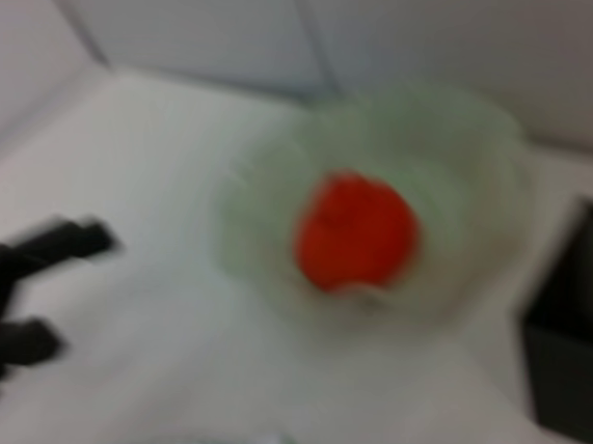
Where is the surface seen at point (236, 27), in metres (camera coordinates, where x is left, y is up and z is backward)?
(0.061, 0.196, -0.635)

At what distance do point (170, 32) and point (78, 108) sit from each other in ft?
0.671

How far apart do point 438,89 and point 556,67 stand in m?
0.083

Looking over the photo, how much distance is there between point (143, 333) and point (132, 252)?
4.18 inches

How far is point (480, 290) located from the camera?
1.319 feet

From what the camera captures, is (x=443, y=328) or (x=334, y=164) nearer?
(x=443, y=328)

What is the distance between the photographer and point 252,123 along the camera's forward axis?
2.175 ft

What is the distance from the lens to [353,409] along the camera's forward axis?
1.238ft

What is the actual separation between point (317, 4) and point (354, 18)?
3.9cm

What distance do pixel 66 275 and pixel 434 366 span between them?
1.173 ft

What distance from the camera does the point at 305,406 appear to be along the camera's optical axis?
1.281 feet

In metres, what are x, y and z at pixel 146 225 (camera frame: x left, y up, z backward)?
(0.141, -0.003, -0.593)

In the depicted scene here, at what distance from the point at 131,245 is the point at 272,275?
0.179 m

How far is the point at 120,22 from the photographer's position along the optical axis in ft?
2.548

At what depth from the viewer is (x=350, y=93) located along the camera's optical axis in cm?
59.8

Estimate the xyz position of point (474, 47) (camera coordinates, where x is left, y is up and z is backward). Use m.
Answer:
(-0.131, 0.130, -0.467)

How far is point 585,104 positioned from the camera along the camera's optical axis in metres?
0.438

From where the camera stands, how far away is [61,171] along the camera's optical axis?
29.00 inches

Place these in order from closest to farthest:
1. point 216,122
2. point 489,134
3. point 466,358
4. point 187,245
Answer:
point 466,358 < point 489,134 < point 187,245 < point 216,122

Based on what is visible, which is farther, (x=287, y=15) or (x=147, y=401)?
(x=287, y=15)

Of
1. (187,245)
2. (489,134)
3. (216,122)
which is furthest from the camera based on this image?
(216,122)

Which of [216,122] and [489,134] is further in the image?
[216,122]

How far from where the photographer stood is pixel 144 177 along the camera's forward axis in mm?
660
